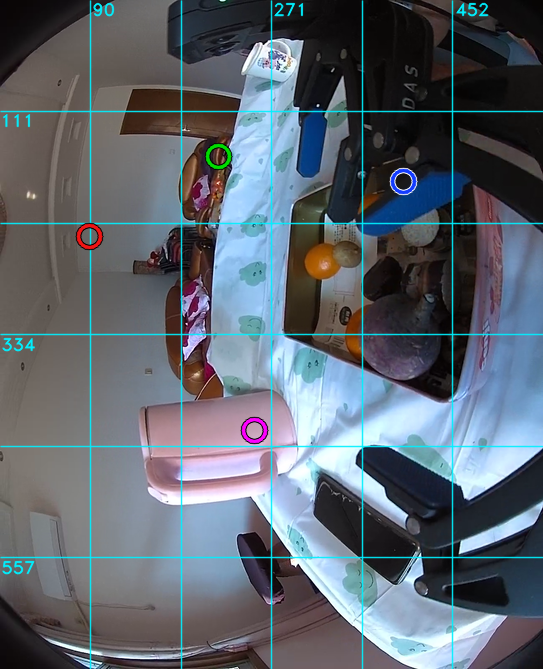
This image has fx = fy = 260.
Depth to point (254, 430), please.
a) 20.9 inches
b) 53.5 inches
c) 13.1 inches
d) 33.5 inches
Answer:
c)
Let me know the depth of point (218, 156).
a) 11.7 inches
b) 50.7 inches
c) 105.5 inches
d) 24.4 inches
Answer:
c)
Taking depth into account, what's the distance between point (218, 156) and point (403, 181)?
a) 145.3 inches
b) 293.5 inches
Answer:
a)
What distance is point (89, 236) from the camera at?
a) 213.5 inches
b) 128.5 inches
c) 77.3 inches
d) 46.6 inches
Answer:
b)
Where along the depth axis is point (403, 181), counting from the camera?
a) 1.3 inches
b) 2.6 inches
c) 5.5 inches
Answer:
b)
